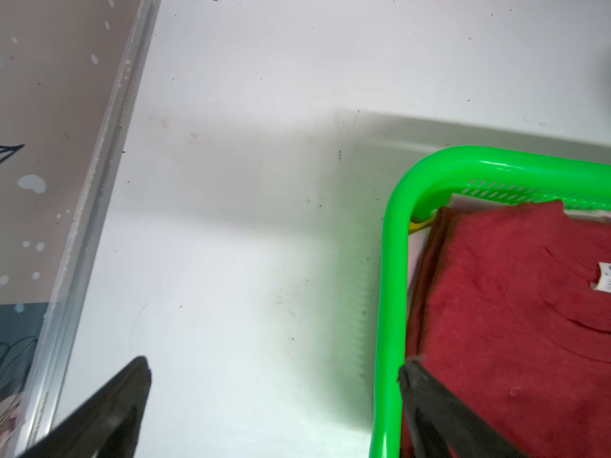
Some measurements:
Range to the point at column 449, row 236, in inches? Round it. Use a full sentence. The camera sees the point at column 449, row 236 at a depth of 8 inches.
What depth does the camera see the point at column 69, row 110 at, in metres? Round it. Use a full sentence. Looking through the camera, the point at column 69, row 110 is about 0.26 metres away.
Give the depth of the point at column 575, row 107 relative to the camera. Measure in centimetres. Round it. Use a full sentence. The range from the camera to the point at column 575, row 107 is 33 centimetres.
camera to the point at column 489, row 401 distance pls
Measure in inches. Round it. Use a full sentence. The point at column 489, row 401 sits 8 inches from the camera.
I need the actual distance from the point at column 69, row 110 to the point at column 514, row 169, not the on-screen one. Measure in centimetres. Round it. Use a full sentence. Measured point to point, the point at column 69, row 110 and the point at column 514, row 169 are 42 centimetres apart.
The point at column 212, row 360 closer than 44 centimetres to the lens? yes
